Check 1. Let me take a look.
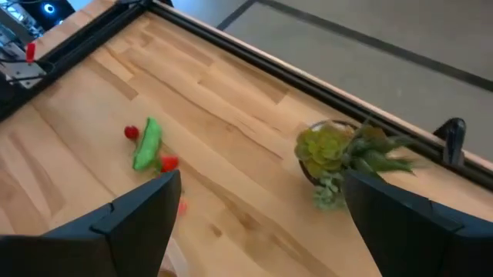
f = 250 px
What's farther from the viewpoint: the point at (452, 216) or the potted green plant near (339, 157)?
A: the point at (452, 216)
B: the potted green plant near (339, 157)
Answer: B
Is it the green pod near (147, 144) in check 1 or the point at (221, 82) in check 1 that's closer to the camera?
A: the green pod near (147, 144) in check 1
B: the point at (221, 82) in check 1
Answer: A
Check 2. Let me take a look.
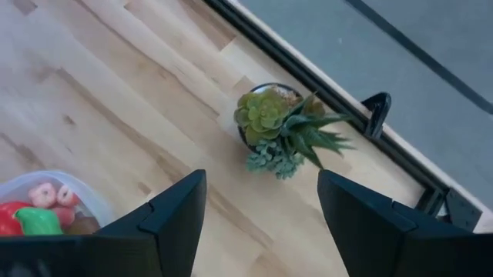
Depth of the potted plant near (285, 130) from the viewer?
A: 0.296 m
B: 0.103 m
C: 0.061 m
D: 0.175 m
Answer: A
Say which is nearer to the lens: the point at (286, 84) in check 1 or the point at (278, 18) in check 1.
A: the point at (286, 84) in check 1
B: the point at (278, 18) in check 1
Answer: A
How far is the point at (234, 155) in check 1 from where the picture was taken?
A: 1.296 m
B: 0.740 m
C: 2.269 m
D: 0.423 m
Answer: D
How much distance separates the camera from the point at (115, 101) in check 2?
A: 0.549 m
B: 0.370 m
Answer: B
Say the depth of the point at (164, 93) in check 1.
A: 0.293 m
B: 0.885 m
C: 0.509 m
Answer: C
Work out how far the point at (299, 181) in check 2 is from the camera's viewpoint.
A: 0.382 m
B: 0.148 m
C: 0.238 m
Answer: A
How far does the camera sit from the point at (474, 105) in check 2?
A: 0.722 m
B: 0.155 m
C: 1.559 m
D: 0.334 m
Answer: C
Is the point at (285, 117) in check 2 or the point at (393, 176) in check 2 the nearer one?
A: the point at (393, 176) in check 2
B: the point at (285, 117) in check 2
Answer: B
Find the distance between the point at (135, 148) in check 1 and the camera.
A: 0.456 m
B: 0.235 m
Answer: A
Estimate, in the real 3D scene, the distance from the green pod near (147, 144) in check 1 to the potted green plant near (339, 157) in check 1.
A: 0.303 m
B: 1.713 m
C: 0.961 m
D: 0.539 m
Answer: A
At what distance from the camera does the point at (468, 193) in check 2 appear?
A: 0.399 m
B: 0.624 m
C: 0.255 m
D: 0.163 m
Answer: A
